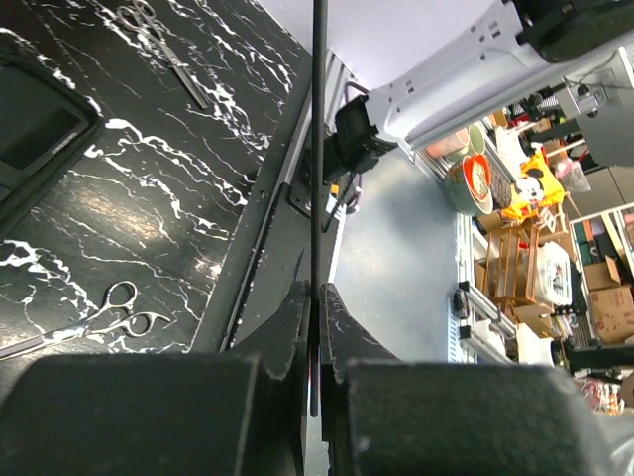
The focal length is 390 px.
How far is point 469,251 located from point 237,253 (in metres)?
0.694

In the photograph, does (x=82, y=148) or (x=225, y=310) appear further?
(x=225, y=310)

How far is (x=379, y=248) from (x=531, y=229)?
2500 mm

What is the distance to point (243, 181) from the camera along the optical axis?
1.698 feet

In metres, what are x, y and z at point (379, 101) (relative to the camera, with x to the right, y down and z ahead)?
(0.078, -0.178, 0.490)

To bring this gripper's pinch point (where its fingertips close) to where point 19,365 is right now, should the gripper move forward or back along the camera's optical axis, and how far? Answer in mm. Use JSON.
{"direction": "forward", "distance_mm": 145}

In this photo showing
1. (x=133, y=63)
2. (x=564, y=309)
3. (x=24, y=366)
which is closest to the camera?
(x=24, y=366)

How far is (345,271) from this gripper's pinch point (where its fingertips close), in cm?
46.5

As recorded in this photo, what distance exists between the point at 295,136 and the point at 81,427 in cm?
62.3

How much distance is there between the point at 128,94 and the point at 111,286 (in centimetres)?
22.2

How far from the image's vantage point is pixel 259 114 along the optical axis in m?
0.581

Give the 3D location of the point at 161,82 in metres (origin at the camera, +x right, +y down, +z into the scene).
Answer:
(-0.193, -0.195, 0.472)

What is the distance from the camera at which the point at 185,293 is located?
41.2 cm

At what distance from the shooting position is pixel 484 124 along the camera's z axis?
1.340 meters

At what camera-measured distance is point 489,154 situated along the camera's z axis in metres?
1.238

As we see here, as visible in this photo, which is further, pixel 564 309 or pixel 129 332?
pixel 564 309

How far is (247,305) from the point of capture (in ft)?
1.511

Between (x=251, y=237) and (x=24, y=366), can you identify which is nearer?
(x=24, y=366)

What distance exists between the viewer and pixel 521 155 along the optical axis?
1393 mm

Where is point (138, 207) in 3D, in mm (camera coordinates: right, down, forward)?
(-189, -35, 403)

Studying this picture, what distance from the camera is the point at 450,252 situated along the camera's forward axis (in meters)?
0.900

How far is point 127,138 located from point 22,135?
0.100 m

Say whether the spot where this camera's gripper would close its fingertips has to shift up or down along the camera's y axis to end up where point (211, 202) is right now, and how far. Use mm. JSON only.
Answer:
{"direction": "up", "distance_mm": 66}

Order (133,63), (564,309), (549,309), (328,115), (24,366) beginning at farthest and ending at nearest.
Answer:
(564,309) > (549,309) > (328,115) > (133,63) > (24,366)

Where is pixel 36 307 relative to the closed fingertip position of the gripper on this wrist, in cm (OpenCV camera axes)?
(-23.1, 3.5, 16.6)

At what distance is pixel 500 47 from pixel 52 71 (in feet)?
1.481

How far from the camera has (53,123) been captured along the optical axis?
354 mm
